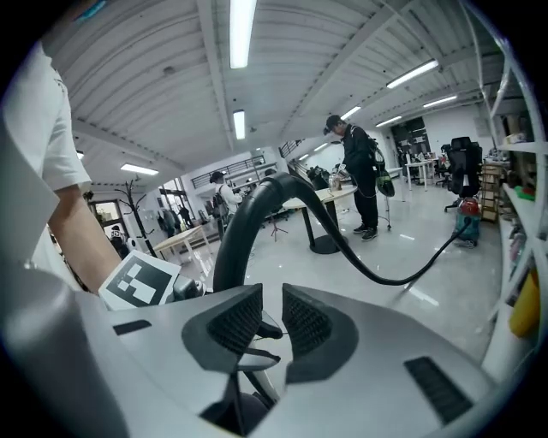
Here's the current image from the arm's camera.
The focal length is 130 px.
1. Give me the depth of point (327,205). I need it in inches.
58.0 in
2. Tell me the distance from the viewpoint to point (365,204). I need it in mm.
1468 mm
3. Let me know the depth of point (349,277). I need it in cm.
110.8 cm
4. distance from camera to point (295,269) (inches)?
60.0 in
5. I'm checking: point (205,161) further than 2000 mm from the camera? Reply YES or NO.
YES
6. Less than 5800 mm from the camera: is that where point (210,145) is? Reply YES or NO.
YES
